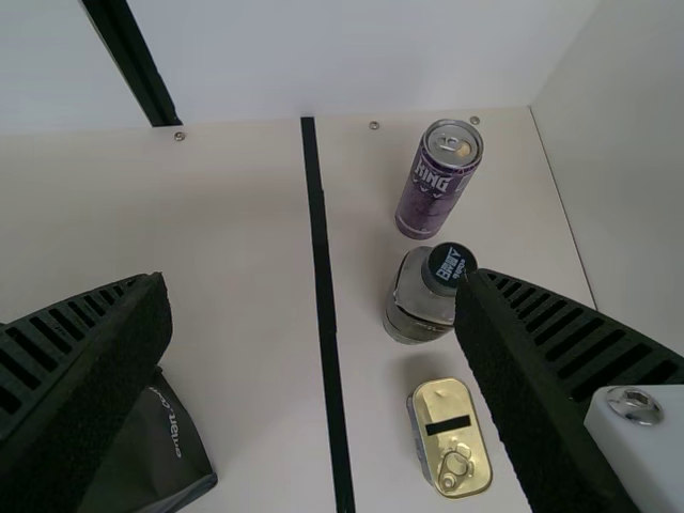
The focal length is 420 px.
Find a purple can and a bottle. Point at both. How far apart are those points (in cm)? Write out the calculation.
Purple can: pixel (447, 159), depth ≈ 36.8 cm
Bottle: pixel (421, 304), depth ≈ 34.1 cm
Difference across the image ≈ 12.6 cm
Depth difference = 36.8 - 34.1 = 2.7 cm
Total distance = √(difference across the image² + depth difference²) = √(12.6² + 2.7²) = 12.9 cm
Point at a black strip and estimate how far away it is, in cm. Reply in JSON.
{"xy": [112, 18], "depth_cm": 40.4}
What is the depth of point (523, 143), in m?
0.56
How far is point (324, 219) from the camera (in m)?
0.51
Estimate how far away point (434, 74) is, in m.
0.52
